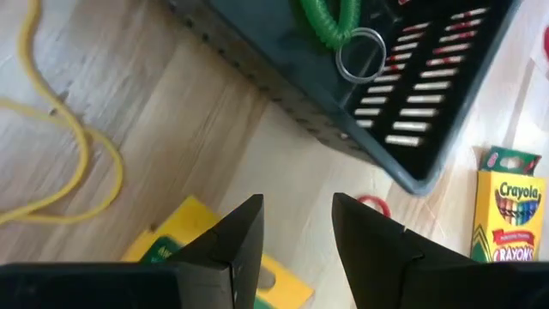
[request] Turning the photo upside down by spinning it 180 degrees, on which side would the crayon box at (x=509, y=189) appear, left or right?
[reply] Left
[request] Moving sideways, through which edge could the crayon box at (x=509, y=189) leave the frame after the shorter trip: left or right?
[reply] Right
